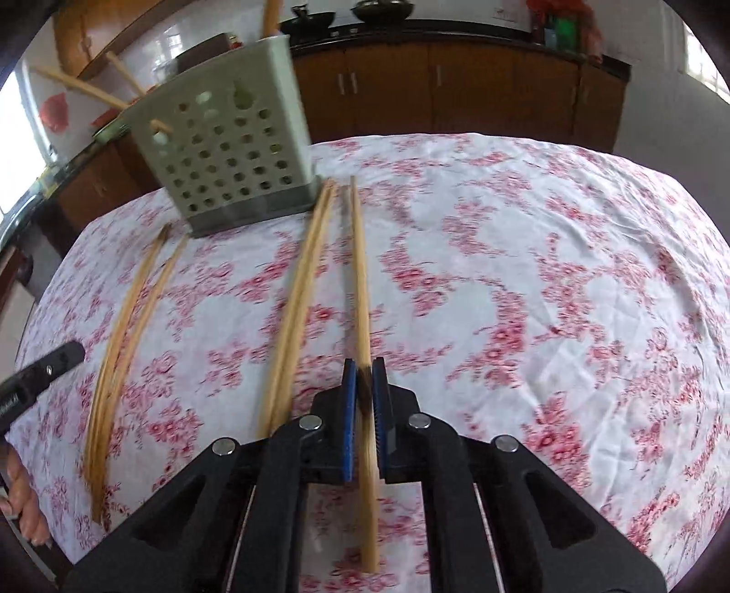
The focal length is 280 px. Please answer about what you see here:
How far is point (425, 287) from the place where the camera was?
0.524 feet

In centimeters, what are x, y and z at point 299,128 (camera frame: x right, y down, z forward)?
(-4.9, -12.6, 18.1)

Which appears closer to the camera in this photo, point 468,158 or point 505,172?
point 505,172

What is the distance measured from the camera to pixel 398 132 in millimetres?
1211

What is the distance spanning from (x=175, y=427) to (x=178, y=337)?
0.209ft

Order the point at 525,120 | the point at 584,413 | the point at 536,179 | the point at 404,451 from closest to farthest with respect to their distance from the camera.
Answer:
1. the point at 404,451
2. the point at 584,413
3. the point at 536,179
4. the point at 525,120

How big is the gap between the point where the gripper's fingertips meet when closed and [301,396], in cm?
3.4

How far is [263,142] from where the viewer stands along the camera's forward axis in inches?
6.72

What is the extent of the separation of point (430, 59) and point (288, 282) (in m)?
1.297

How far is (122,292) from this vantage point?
20.3cm

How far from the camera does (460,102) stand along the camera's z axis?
1.043m

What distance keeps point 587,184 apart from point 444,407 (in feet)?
0.934

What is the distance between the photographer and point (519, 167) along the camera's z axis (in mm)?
239

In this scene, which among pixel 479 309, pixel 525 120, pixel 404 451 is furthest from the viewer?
pixel 525 120

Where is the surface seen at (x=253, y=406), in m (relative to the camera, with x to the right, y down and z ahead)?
(-0.056, 0.056, 0.128)

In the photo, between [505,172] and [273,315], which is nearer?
[273,315]

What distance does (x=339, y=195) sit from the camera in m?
0.231

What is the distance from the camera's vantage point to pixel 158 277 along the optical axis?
201 millimetres

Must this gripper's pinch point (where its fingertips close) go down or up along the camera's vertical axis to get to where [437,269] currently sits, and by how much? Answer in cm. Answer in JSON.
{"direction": "up", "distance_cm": 5.3}

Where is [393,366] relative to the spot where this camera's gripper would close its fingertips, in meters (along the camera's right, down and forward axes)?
(0.013, -0.003, 0.004)

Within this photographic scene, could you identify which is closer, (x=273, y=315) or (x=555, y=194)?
(x=273, y=315)

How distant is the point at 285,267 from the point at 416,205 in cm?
10.9

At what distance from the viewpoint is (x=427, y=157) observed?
0.258 m

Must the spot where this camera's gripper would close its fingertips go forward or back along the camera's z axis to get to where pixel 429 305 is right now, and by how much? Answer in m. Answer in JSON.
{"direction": "forward", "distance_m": 0.023}

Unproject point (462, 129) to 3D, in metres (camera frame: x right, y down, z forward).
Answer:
(0.485, -0.824, 1.159)

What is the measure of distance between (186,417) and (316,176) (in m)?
0.217
